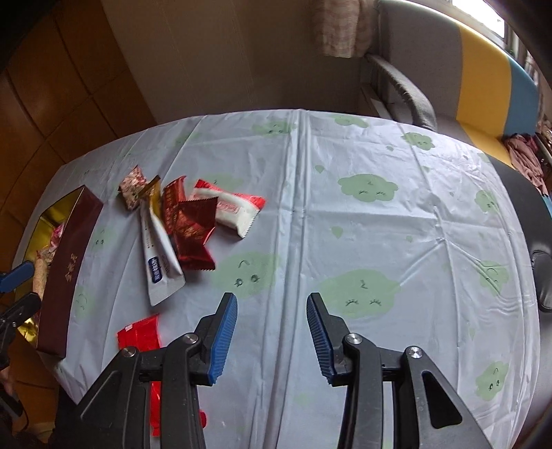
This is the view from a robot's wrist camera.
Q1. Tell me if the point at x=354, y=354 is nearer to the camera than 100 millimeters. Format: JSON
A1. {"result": true}

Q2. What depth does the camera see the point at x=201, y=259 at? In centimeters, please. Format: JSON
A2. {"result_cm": 18.1}

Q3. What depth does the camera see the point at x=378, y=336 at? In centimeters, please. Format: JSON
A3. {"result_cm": 14.5}

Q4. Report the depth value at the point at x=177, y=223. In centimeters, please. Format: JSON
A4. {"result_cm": 20.0}

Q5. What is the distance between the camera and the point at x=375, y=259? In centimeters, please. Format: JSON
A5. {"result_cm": 17.8}

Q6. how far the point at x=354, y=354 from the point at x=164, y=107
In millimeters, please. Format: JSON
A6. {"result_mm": 1693}

